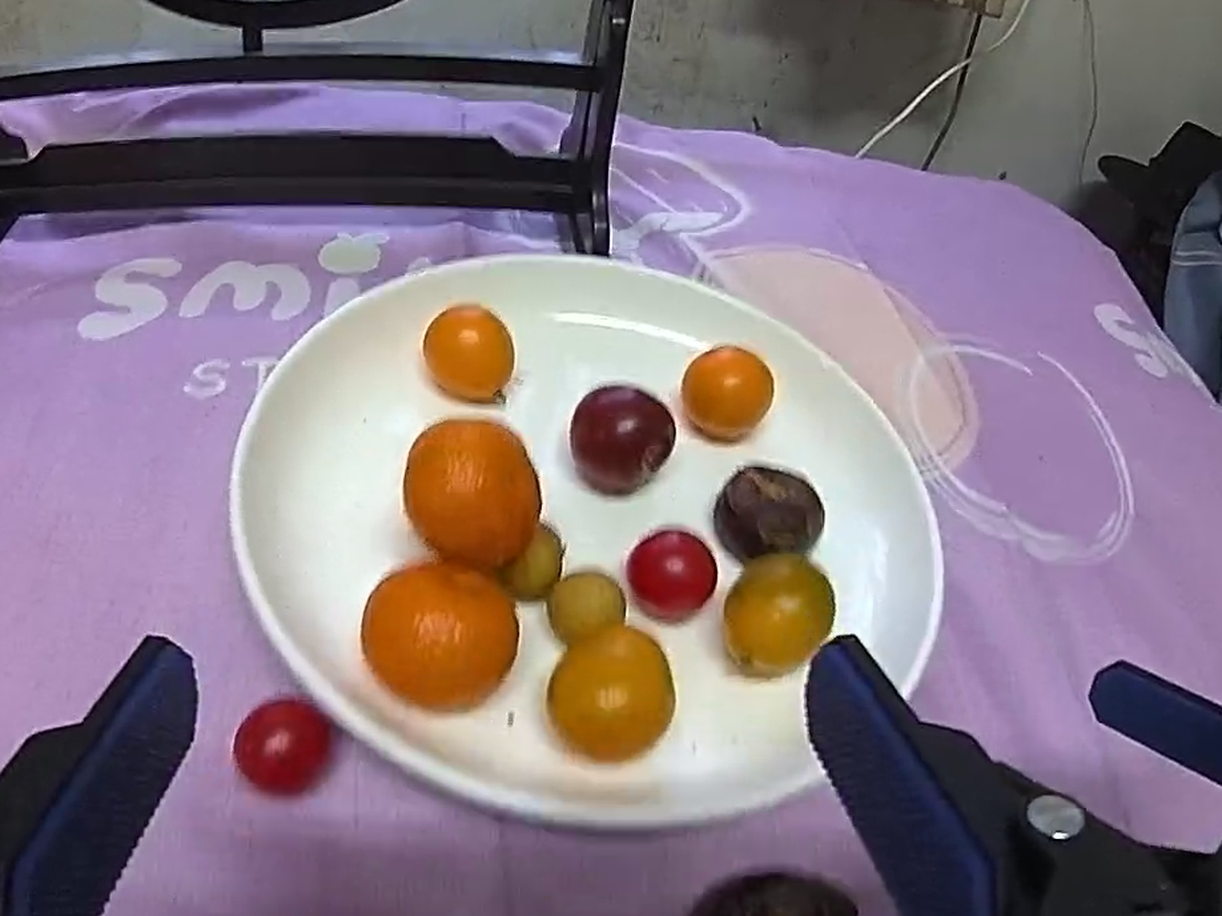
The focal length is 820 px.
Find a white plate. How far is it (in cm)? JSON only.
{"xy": [337, 413], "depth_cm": 31.3}
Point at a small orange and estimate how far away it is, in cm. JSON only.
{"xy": [728, 389], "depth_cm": 31.7}
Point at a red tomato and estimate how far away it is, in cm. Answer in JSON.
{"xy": [285, 738], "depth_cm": 21.2}
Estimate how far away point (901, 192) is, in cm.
51.3
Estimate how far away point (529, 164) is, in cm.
40.4
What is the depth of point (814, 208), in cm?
47.1
